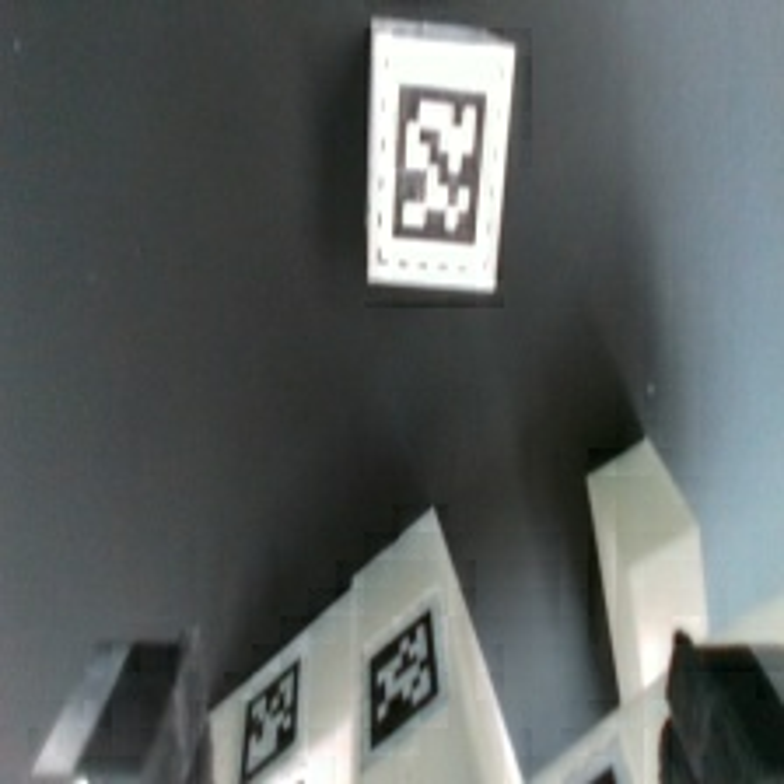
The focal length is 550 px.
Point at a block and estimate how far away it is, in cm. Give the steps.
Location: (439, 92)
Edge pixels: (367, 154), (504, 159)
Span in the image = √((504 − 367)² + (159 − 154)²) = 137 px
True span ≈ 3.1 cm
Distance = focal length × true span / span in the image = 550 × 3.1 / 137 = 12.4 cm
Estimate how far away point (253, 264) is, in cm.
15.9
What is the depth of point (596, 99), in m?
0.157
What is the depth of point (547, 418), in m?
0.178
